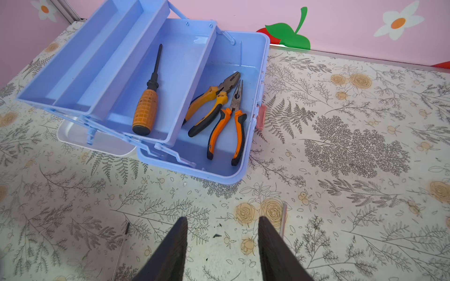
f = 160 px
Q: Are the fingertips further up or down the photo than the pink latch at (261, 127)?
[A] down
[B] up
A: [A] down
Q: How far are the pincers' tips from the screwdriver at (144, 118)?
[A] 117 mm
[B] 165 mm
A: [B] 165 mm
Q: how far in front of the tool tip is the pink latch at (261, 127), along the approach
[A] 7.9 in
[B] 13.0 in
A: [A] 7.9 in
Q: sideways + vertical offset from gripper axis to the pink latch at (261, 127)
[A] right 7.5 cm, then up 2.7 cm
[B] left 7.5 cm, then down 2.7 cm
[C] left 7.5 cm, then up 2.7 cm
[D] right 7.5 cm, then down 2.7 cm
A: [D] right 7.5 cm, then down 2.7 cm
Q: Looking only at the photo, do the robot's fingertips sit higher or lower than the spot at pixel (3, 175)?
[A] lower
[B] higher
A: [A] lower
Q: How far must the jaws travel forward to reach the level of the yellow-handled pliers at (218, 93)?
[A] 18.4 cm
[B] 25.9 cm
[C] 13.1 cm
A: [B] 25.9 cm
